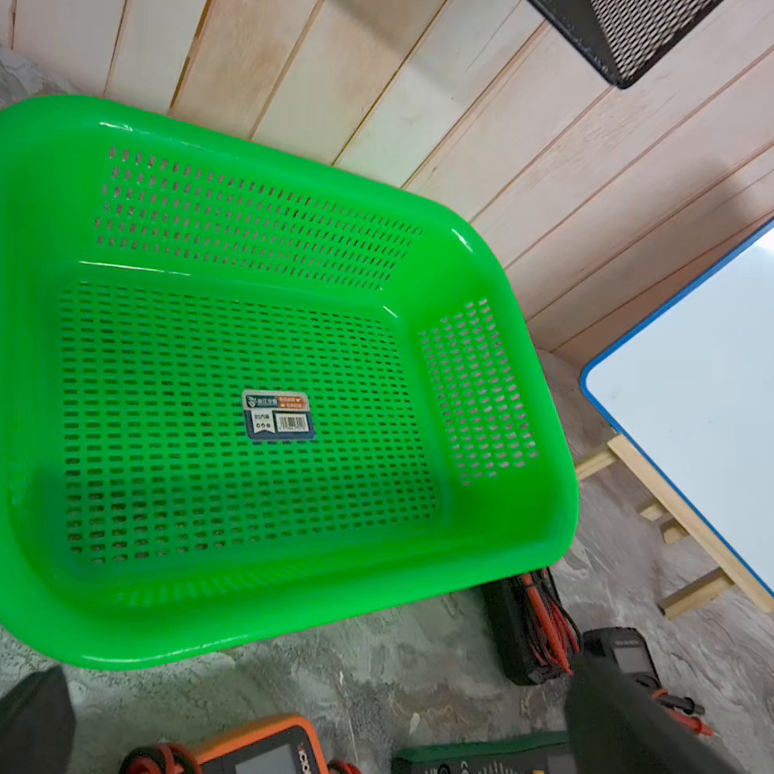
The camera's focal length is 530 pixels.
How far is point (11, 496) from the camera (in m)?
0.208
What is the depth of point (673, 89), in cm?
39.2
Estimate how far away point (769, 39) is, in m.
0.362
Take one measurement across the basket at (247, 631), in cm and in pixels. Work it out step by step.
Real size ≈ 26.6 cm
Edges: (260, 640), (277, 151)
Apparent size = √((277 - 260)² + (640 - 151)²) = 489 px
